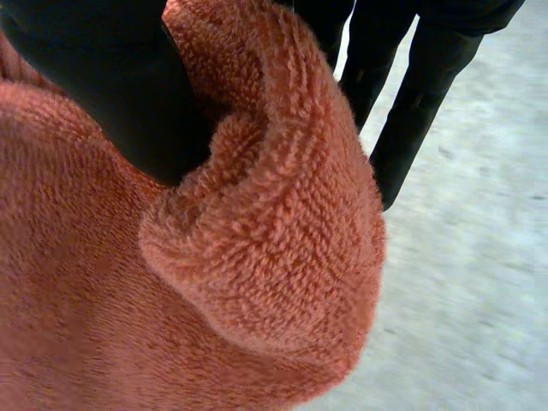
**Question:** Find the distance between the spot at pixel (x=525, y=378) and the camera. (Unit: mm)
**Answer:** Roughly 468 millimetres.

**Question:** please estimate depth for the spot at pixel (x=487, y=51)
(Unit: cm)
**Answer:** It's roughly 73.7 centimetres from the lens.

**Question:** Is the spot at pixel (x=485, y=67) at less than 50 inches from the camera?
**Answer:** Yes

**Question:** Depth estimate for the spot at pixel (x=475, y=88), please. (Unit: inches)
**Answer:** Estimated at 27.2 inches.

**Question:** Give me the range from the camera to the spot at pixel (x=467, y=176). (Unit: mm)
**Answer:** About 602 millimetres.

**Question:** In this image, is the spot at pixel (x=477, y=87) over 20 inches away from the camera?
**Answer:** Yes

